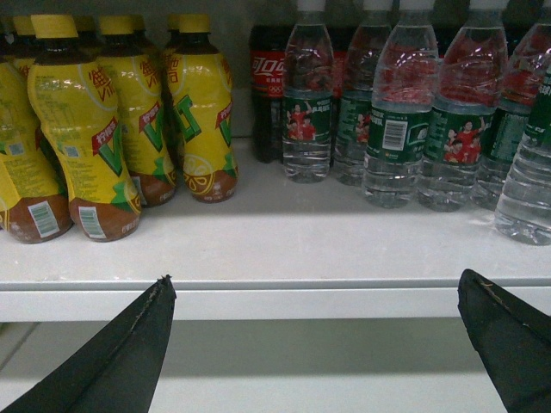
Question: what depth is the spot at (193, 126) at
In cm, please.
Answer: Roughly 37.1 centimetres.

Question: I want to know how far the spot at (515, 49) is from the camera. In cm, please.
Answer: Looks like 34.4 centimetres.

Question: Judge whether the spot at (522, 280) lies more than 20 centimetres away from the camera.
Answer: yes

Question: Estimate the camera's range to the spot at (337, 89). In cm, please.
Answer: Maybe 42.7 centimetres.

